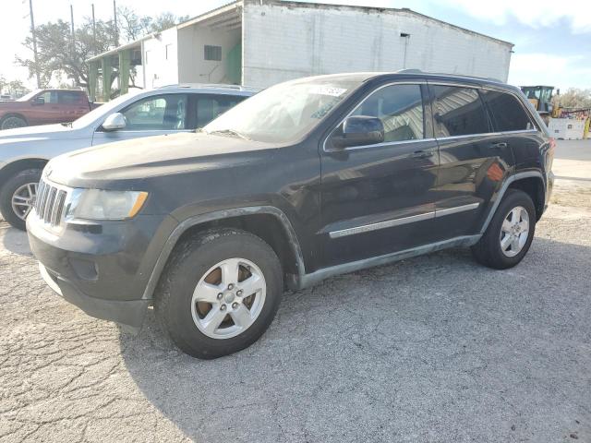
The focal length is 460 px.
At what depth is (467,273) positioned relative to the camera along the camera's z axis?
4484 mm

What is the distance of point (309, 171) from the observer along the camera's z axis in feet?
9.88

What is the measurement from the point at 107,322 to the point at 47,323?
0.41 m

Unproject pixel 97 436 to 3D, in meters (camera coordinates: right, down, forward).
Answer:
(-0.96, 1.04, 2.24)

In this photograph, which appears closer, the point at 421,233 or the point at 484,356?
the point at 484,356

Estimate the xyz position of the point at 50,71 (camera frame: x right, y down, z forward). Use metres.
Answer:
(-26.09, -15.97, 49.28)

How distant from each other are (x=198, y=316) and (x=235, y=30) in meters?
26.2

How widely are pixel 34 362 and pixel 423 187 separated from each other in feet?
9.68

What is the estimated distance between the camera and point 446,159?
3793mm

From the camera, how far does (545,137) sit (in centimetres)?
475

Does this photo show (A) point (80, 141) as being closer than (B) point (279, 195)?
No

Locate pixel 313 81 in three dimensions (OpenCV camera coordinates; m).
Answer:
(0.15, -1.16, 3.84)

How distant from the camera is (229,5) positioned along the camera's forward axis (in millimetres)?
19828

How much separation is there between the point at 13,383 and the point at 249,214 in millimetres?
1644

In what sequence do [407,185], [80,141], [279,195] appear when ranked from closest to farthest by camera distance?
1. [279,195]
2. [407,185]
3. [80,141]

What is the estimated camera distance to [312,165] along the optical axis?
3031 mm

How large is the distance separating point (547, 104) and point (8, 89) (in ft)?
214

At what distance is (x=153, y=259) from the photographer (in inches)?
101

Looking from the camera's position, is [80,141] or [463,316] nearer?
[463,316]

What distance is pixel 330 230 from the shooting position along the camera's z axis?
316cm

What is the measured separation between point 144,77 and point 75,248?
30252mm

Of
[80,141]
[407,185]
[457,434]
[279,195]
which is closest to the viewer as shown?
[457,434]

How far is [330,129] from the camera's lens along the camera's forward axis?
316cm
